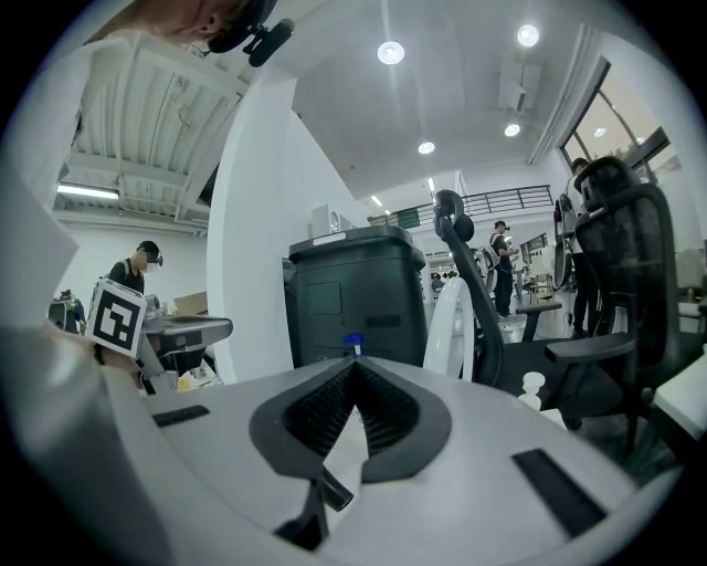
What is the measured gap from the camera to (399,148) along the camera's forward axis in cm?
396.1

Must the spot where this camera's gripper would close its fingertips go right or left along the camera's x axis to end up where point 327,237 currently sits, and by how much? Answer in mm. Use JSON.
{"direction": "left", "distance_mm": 95}

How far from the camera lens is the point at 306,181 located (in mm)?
2239

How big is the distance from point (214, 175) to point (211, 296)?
7.694 ft

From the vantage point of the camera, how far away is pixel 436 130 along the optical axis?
3381 millimetres

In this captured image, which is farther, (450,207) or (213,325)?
(450,207)

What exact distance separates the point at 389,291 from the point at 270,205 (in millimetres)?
593

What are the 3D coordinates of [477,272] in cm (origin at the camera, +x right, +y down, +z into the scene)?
(36.8, -1.9, 43.9)

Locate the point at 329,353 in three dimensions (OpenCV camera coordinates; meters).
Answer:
(-0.106, 0.302, 0.641)

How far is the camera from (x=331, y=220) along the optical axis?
86.61 inches

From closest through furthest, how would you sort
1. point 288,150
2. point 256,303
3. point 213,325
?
point 213,325
point 256,303
point 288,150

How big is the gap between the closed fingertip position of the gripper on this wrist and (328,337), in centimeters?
57.6

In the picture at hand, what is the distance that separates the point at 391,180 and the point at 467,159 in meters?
2.66

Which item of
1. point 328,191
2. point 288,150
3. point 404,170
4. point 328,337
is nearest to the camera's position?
point 328,337

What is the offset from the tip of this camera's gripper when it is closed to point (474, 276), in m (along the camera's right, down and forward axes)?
(0.350, -0.059, 0.317)

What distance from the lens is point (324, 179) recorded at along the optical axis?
2.65 meters

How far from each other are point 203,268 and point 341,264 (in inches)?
148.53

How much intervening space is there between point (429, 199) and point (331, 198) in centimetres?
476.7

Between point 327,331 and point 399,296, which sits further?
point 327,331

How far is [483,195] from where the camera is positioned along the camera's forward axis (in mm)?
4782

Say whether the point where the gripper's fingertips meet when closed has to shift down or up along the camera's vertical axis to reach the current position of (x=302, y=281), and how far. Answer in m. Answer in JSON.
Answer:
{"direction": "up", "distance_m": 0.042}

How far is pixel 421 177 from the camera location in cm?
504.2

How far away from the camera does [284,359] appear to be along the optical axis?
60.8 centimetres

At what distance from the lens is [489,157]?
3.81m

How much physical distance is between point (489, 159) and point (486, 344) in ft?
21.98

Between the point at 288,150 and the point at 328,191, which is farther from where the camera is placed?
the point at 328,191

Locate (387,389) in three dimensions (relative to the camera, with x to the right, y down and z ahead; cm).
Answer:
(1.6, 5.6, 7.5)
